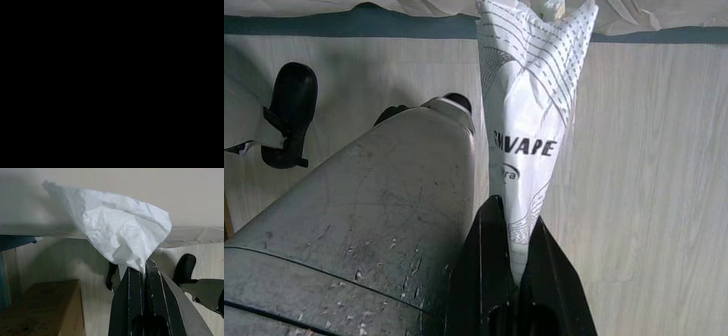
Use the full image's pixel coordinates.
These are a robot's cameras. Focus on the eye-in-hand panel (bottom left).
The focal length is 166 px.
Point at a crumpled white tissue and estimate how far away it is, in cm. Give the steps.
Position in the image: (116, 229)
Endpoints: (93, 246), (111, 193)
Apparent size = sqrt((111 - 93)^2 + (246 - 193)^2) = 56 px
Real size ≈ 2.8 cm
Depth = focal length * real size / apparent size = 166 * 2.8 / 56 = 8.3 cm
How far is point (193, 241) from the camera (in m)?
0.283
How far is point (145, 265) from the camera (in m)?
0.090
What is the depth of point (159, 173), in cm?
24.2
